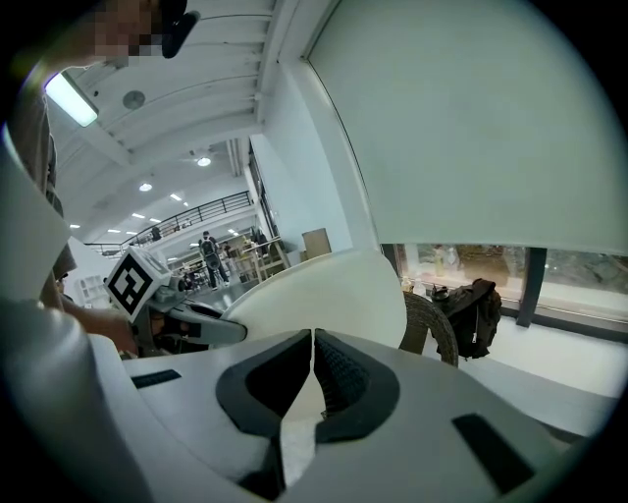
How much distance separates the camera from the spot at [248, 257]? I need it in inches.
Its depth is about 127.3 in.
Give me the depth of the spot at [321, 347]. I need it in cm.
It's about 9.1 cm away.
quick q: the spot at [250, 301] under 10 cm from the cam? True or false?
False
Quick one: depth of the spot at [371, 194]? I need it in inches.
It's about 36.7 in away.
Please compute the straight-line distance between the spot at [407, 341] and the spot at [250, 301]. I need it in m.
I'd say 0.652 m.
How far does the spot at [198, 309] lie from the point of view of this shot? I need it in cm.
Estimated at 18.5 cm.
